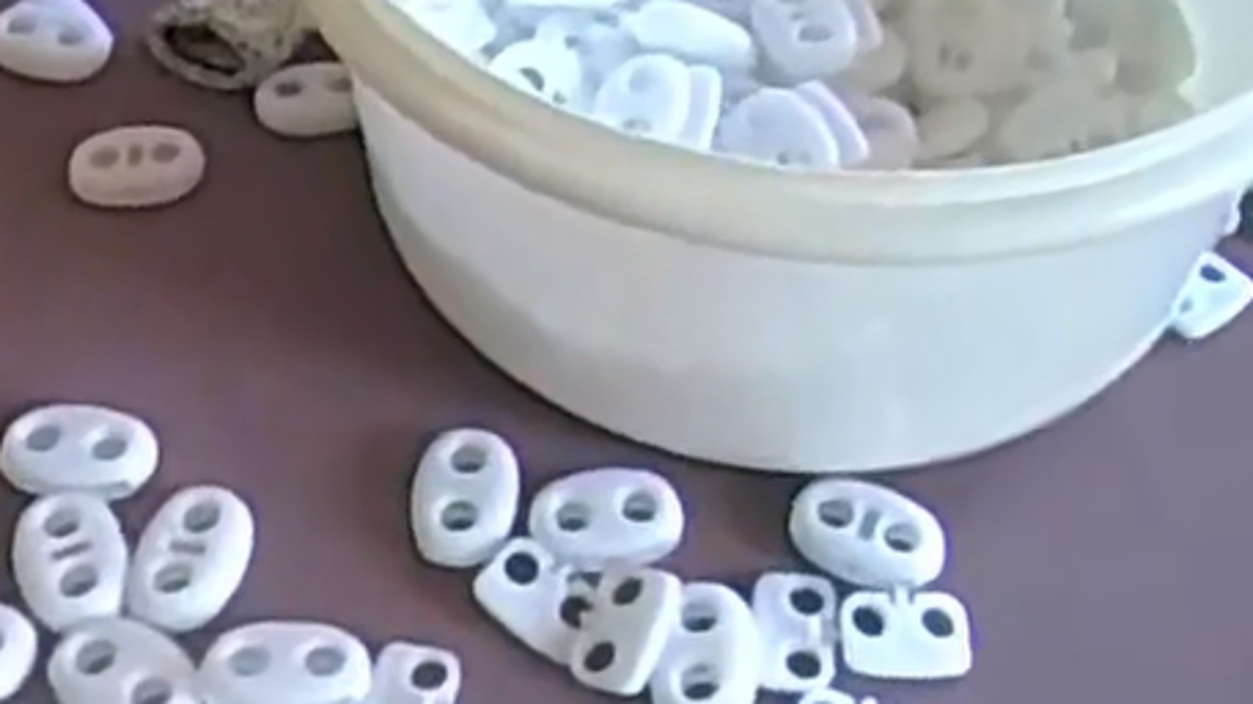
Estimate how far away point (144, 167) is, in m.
0.305
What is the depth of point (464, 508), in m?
0.262
